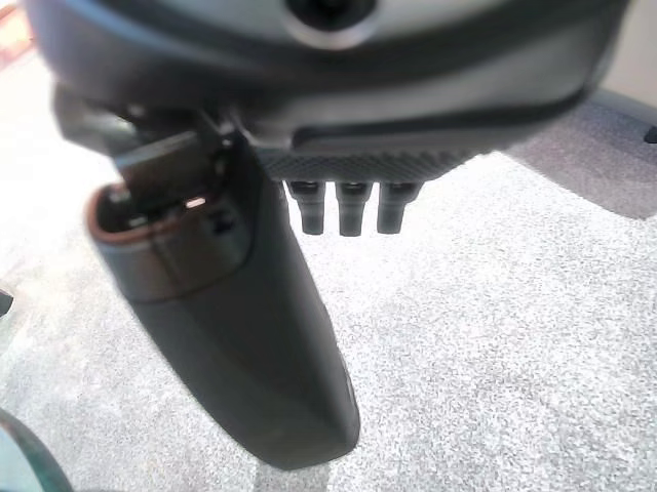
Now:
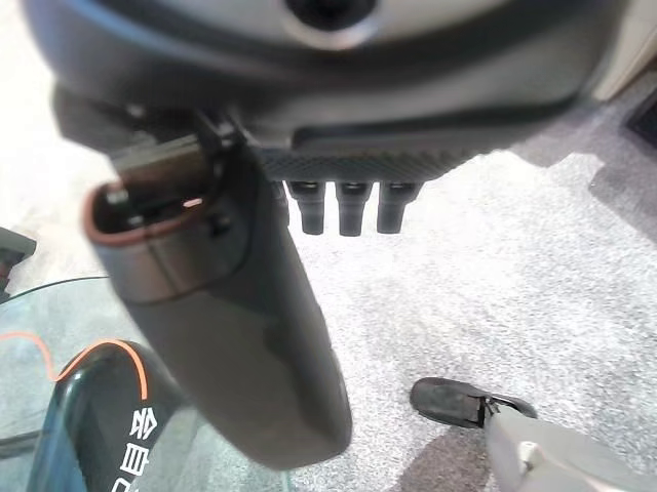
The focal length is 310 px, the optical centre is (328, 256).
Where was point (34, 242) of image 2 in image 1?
[11, 298]
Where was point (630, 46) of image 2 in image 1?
out of view
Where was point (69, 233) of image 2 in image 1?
[47, 289]
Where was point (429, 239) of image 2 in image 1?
[485, 312]
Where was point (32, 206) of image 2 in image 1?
[19, 258]
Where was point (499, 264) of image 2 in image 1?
[598, 355]
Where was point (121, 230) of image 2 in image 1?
on the gripper
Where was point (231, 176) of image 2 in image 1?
on the gripper
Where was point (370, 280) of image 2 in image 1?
[402, 368]
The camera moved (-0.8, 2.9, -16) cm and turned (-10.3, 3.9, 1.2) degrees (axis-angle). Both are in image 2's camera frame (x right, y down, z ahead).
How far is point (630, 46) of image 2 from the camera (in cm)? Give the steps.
Match in image 1: out of view, so can't triangulate
Estimated depth ≈ 47.2 cm
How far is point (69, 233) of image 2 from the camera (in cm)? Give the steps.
Match in image 1: (47, 289)
Lens distortion: small
Without the rotation = (47, 289) rotated by (10.3, -3.9, -1.2) degrees = (8, 240)
Parallax in x = 8 - 69 = -61 px
Pixels from centre = 8 - 328 = -320 px
Depth = (focal length * move right - pixels from centre * move ahead) / parallax = (310 * (-0.8) - (-320) * (-16)) / (-61) = (-248 - 5120) / (-61) = -5368 / (-61) = 88.0 cm
